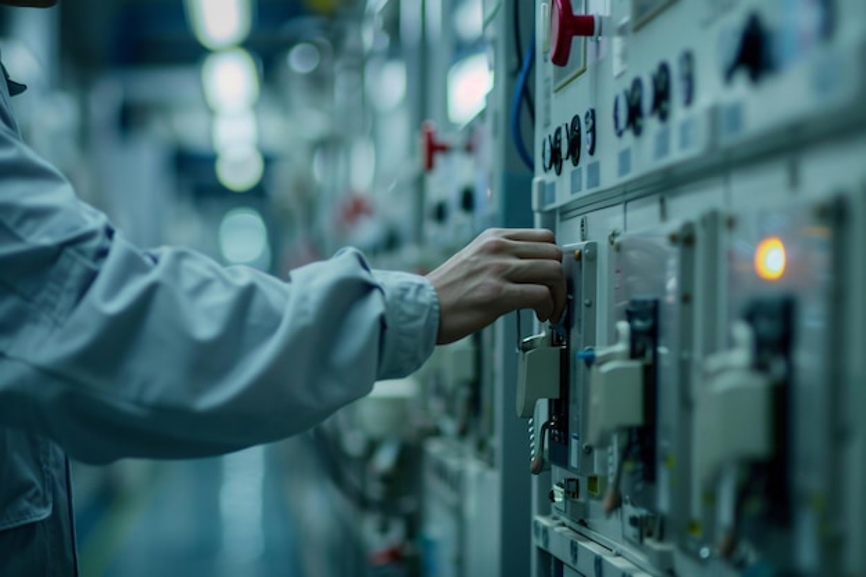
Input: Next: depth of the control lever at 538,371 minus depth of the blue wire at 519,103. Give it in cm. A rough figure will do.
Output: Around -22 cm
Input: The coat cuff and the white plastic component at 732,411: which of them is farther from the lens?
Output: The coat cuff
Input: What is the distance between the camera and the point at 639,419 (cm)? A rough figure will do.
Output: Around 118 cm
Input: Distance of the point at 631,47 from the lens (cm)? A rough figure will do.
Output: Around 125 cm
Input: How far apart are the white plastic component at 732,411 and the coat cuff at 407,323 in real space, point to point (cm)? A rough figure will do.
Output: Around 29 cm
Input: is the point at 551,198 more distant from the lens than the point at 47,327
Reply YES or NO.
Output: YES
